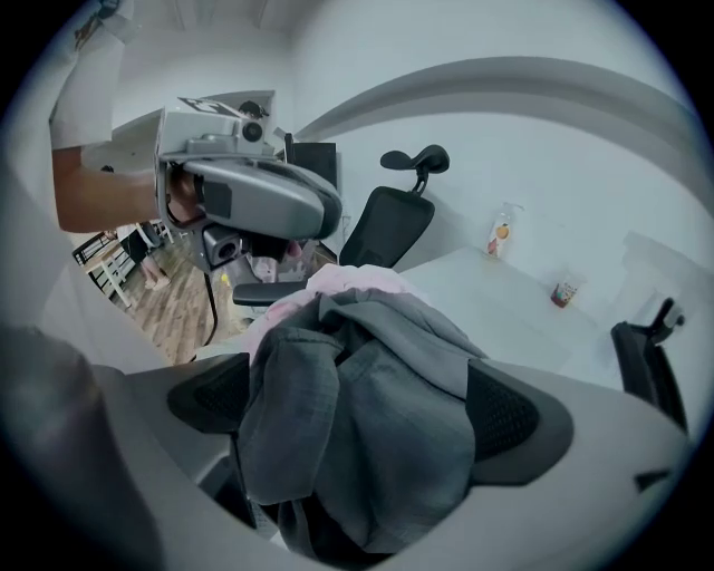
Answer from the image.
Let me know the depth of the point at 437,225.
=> 78.9 cm
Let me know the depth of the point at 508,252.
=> 53.3 cm
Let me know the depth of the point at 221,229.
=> 12.3 cm
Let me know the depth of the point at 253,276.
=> 56.4 cm
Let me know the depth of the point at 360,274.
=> 33.6 cm
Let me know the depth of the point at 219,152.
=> 10.2 cm
